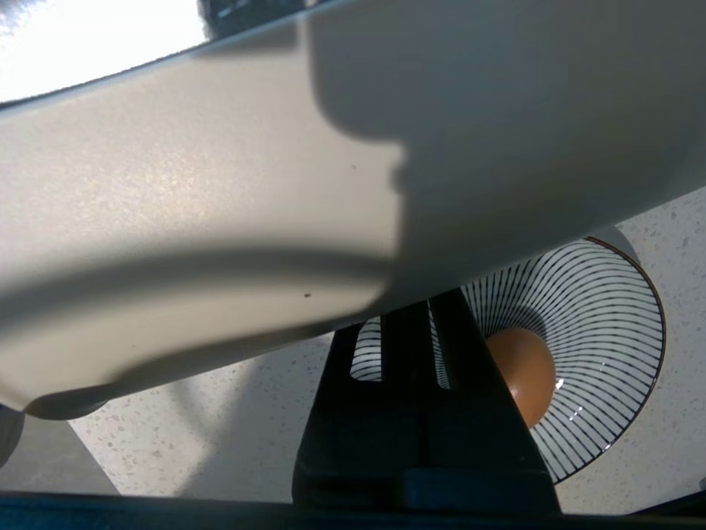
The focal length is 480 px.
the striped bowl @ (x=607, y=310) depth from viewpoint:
25.4 cm
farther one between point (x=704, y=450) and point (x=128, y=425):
Point (x=704, y=450)
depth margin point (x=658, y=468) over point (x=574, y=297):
8.9 cm
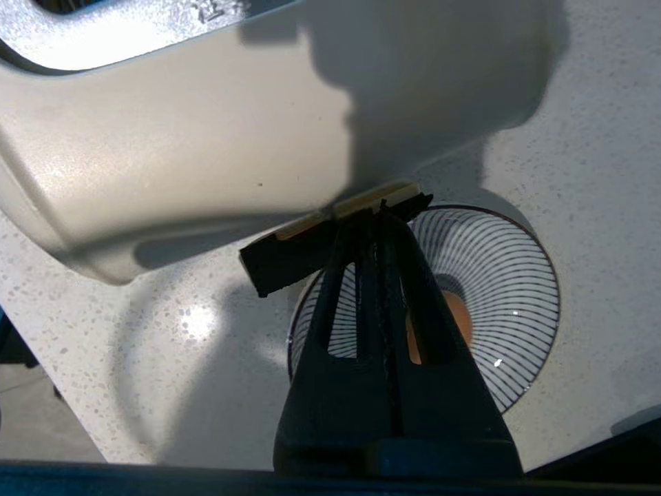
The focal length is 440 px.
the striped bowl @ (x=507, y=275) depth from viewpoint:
29.3 cm
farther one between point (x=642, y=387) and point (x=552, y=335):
Point (x=642, y=387)
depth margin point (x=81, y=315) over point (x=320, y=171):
16.5 cm
